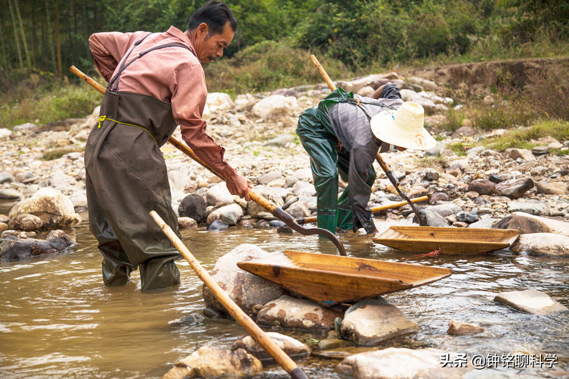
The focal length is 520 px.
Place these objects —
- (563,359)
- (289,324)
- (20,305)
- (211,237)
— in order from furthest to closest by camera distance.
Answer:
(211,237)
(20,305)
(289,324)
(563,359)

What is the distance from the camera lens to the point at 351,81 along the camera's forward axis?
12086mm

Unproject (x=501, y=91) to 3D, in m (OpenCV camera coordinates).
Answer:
(4.50, -2.04, 10.88)

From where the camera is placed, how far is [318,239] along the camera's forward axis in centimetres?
562

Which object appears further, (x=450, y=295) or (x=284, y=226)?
(x=284, y=226)

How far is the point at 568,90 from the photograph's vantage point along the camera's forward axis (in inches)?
328

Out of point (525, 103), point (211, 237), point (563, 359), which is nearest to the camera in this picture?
point (563, 359)

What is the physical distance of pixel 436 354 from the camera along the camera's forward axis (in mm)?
2498

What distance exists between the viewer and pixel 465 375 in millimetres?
2359

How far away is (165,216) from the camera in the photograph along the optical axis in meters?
3.55

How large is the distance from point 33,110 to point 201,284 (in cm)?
1321

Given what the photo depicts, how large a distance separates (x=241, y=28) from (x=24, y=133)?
24.7 feet

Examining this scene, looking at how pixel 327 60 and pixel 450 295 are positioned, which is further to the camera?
pixel 327 60

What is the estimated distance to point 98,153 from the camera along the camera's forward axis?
3346 mm

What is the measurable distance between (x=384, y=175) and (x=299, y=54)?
24.1 feet

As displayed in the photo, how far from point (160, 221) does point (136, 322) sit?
0.67 metres

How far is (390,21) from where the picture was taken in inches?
560

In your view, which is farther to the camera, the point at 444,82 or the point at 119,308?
the point at 444,82

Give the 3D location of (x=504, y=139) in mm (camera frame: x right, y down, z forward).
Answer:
(3351, -767, 8008)

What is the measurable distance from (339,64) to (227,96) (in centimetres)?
332

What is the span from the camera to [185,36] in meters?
3.51

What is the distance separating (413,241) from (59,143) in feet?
31.9

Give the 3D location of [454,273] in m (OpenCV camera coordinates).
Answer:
(1.33, 0.65, 4.10)
